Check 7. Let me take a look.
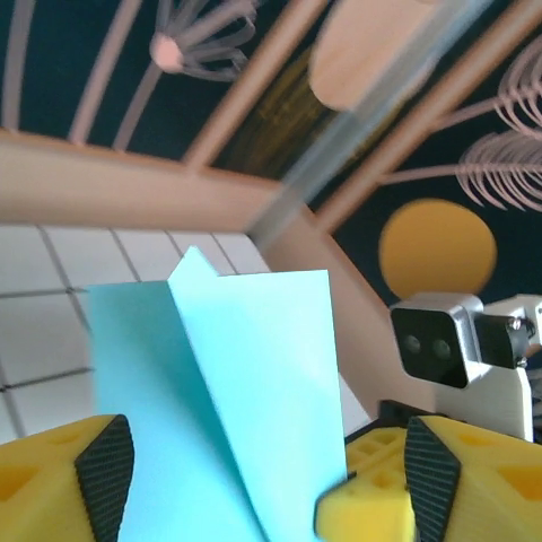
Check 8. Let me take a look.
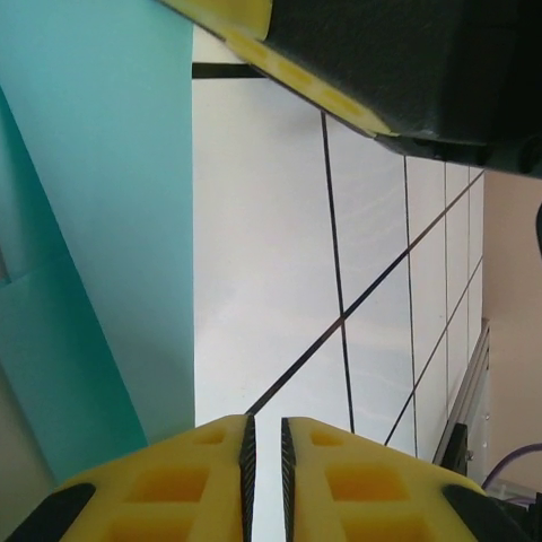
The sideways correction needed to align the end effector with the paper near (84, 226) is 4cm to the left.
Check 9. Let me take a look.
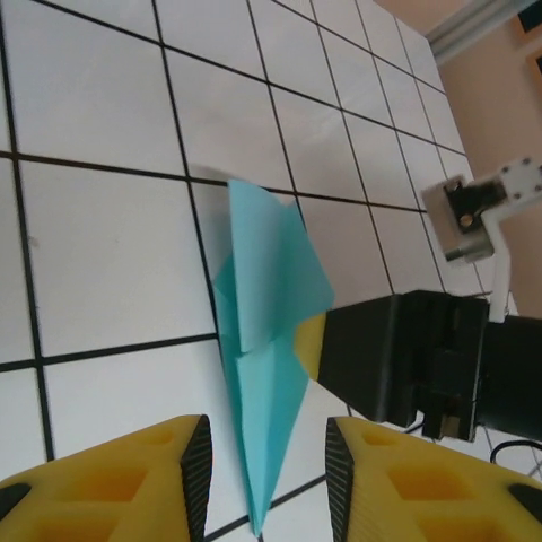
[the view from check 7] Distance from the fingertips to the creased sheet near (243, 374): 6cm.
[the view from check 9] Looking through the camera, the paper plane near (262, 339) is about 28cm away.
